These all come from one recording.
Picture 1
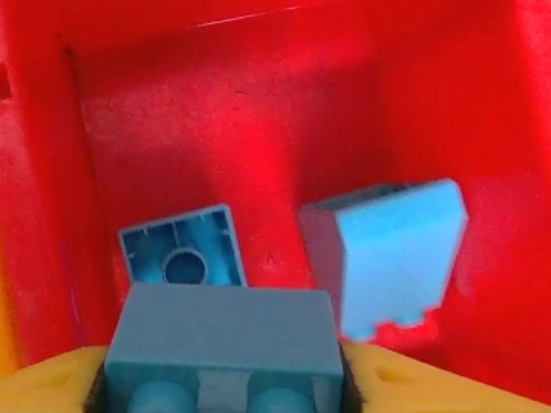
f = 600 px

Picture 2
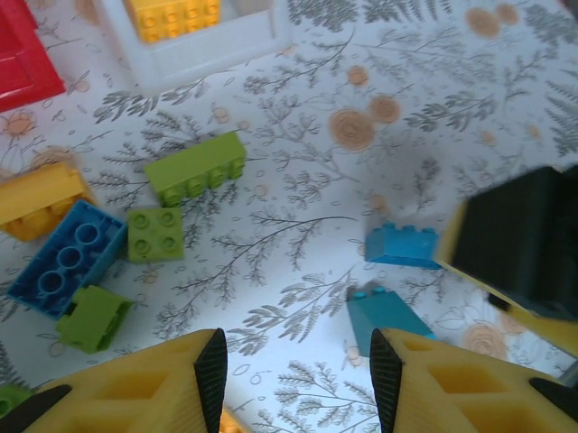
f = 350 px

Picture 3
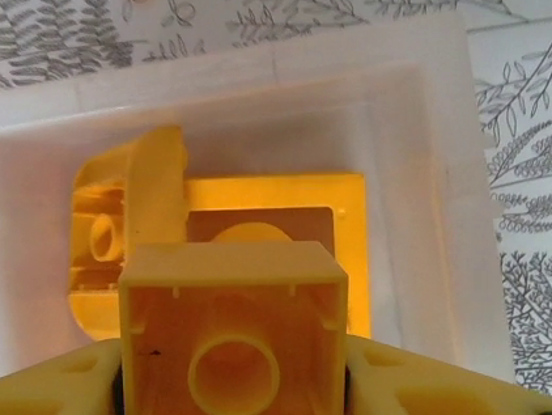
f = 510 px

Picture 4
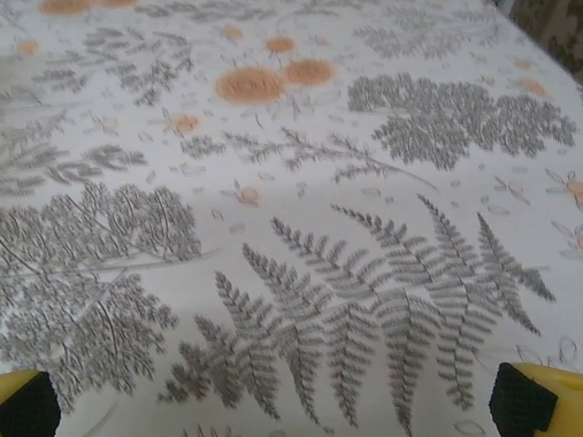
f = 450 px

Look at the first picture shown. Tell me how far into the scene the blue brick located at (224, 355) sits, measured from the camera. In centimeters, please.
~8.1 cm
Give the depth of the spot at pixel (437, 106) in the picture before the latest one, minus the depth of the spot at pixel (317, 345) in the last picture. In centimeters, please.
-5.7 cm
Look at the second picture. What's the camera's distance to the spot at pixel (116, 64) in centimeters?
~26.2 cm
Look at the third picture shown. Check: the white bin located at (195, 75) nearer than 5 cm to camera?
No
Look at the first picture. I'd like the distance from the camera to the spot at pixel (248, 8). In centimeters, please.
~17.7 cm
